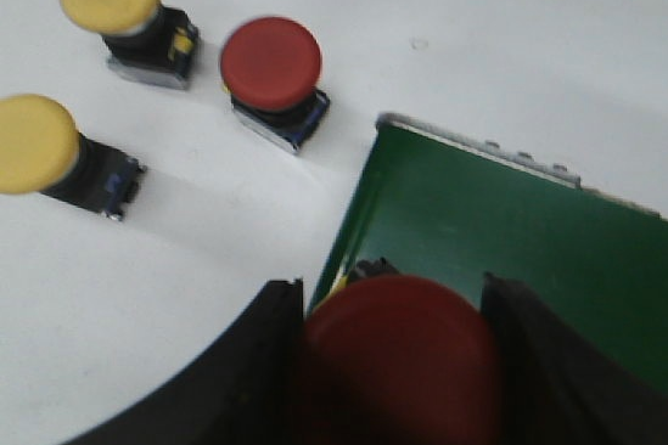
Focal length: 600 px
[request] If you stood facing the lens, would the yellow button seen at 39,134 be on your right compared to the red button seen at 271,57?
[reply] Yes
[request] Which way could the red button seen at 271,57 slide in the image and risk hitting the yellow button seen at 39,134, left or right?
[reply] Left
